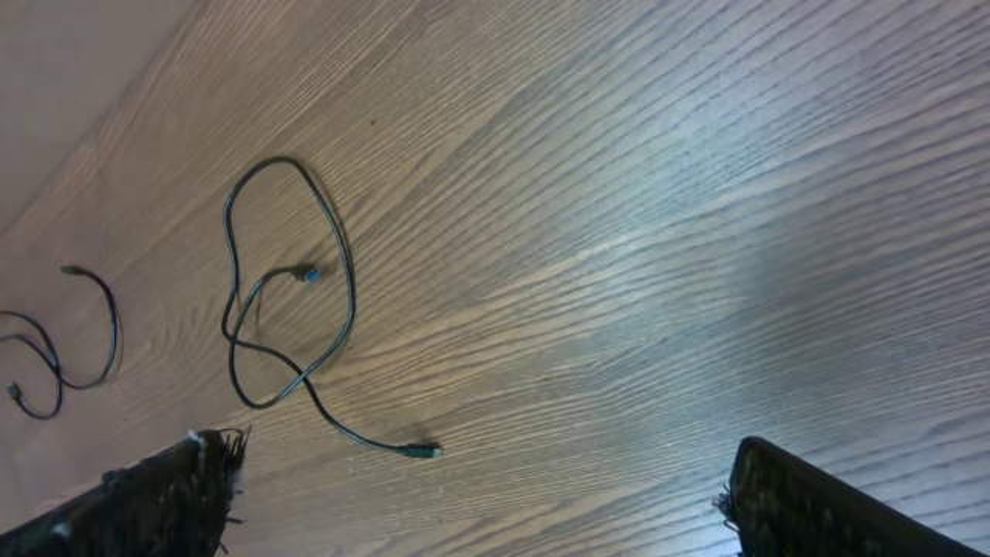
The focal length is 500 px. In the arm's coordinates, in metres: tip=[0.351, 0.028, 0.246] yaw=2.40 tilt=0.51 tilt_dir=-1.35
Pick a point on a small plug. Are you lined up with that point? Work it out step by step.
Small plug: pixel (418, 451)
Where the gripper would land: (659, 279)
Error right in the image ~ -0.188 m
Error up in the image ~ -0.161 m
Image right, in the arm's axes = (cos(yaw), sin(yaw)) = (cos(2.40), sin(2.40)) = (-0.737, 0.675)
Image up, in the arm's axes = (-sin(yaw), cos(yaw)) = (-0.675, -0.737)
Move = error right * image right + error up * image up = -0.188 * (-0.737, 0.675) + (-0.161) * (-0.675, -0.737) = (0.247, -0.008) m
Target = tip + move = (0.351, 0.028) + (0.247, -0.008) = (0.598, 0.020) m
Distance to move = sqrt(0.247**2 + (-0.008)**2) = 0.247 m
Lined up (within 0.02 m)? 0.247 >= 0.02, so no
